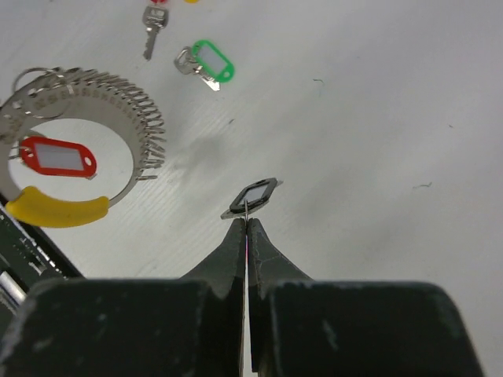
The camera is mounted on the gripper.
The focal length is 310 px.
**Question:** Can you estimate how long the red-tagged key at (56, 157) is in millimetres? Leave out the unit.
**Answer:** 45

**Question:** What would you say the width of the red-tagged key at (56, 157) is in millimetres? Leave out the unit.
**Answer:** 19

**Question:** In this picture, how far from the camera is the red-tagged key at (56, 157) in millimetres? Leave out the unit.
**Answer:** 162

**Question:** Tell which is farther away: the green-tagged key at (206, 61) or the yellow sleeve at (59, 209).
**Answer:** green-tagged key

